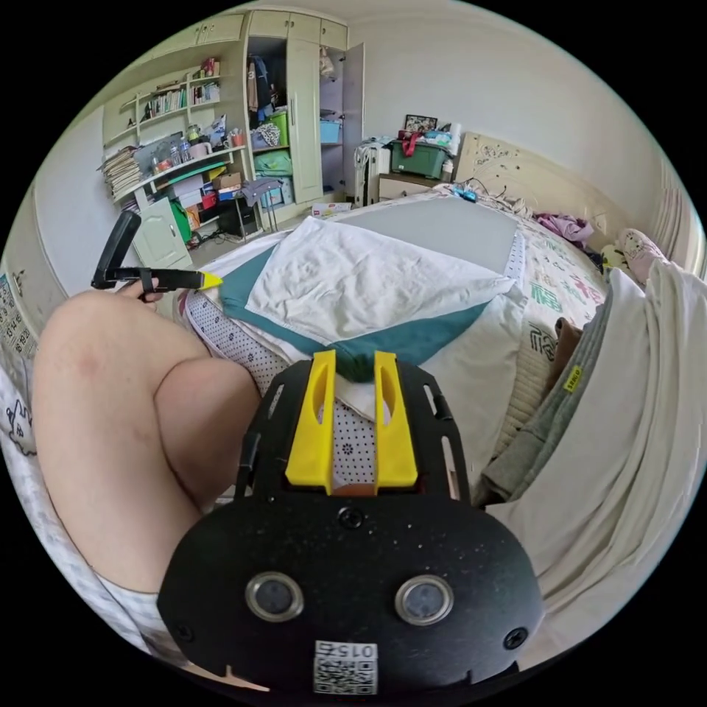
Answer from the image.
From the camera's point of view, is the spot at 292,235 more than 20 centimeters away? (yes/no)
yes
Estimate the camera's range to the spot at 253,375. Use centimeters. Just the number.
20.2
Guess how far the spot at 314,269 is from the lens. Use centimeters. Just the number.
30.8
Estimate the camera's range to the spot at 479,228. Use centimeters. Just the number.
56.9
Let me check the distance from the spot at 314,269 to the spot at 253,375. Use centimeters. Just the number.
19.3
What is the true 3D distance from the spot at 495,387 to the spot at 479,228? Use centimeters. Just the number.
66.8
